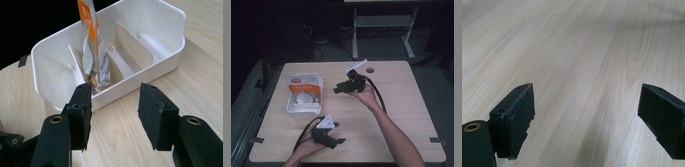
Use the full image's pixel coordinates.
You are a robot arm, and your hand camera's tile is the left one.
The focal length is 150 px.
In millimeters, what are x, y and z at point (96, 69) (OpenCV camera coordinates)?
(-23, -22, 228)

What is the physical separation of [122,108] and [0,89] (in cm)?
33.1

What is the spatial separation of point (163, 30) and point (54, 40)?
20.3 centimetres

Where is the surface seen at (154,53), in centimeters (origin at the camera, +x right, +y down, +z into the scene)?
(8.6, -6.1, 31.2)

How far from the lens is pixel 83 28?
271 mm

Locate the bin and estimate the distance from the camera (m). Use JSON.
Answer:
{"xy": [169, 42], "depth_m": 0.278}

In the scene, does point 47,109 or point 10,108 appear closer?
point 47,109

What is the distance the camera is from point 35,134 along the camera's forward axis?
267 millimetres

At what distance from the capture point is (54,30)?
40.64 inches

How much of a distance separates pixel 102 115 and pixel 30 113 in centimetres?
15.7

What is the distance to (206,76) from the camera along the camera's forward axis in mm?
253

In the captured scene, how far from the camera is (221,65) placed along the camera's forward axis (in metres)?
0.258

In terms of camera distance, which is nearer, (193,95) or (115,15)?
(193,95)

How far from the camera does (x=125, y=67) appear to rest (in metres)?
0.306

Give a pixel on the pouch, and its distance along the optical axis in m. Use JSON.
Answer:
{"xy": [92, 45], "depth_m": 0.215}

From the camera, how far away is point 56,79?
0.300 metres

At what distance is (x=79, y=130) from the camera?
0.241ft

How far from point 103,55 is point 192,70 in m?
0.153

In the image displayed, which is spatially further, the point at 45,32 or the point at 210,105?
the point at 45,32
